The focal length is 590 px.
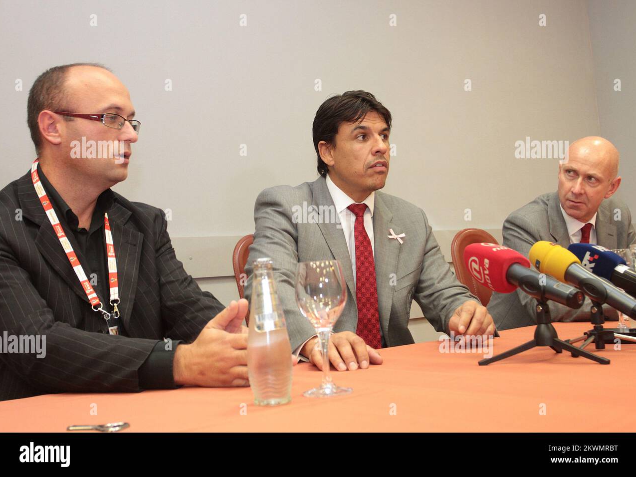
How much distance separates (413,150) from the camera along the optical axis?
404 cm

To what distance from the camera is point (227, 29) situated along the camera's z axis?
3180 millimetres

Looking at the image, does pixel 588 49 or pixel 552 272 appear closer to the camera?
pixel 552 272

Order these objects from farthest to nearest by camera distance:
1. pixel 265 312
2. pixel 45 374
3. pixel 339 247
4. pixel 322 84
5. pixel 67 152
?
pixel 322 84 > pixel 339 247 > pixel 67 152 > pixel 45 374 > pixel 265 312

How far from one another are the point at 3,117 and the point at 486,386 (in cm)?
228

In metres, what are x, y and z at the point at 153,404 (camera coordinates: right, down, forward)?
(-0.30, 0.31, 1.09)

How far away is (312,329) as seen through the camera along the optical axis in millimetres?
1624

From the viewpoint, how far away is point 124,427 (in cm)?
91

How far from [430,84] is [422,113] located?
0.25 metres

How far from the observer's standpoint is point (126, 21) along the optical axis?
2.82 meters

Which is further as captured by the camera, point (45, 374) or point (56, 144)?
point (56, 144)

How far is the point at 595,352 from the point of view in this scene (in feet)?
5.01

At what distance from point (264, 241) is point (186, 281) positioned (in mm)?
335

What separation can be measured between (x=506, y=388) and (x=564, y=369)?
0.85 ft

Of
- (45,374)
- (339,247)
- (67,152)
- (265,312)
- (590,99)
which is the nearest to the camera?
(265,312)

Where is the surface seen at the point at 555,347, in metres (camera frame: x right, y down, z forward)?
(0.58, 0.26, 1.43)

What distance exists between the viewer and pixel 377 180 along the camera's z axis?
2.57 meters

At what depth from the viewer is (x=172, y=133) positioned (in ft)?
9.65

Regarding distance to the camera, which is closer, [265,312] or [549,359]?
[265,312]

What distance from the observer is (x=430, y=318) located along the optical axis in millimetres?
2283

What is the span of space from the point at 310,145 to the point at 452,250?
1069mm

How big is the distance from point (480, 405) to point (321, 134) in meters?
1.98

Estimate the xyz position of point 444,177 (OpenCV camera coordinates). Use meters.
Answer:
(0.91, -0.44, 4.22)
